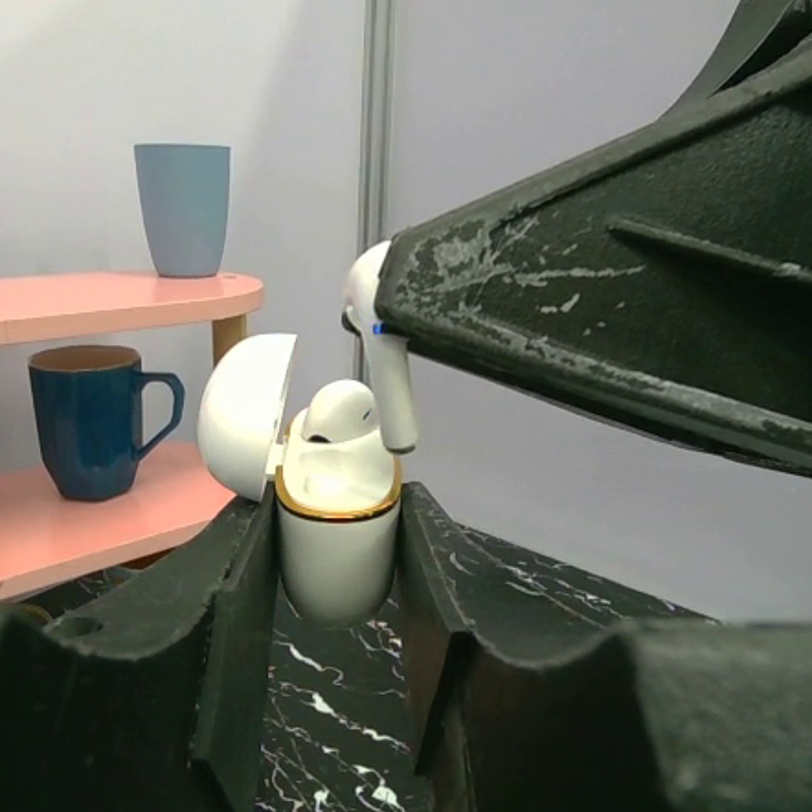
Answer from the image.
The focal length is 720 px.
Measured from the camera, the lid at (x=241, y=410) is 4.7 in away.
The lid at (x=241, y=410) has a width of 0.5 in.
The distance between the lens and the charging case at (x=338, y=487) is 4.7 in.
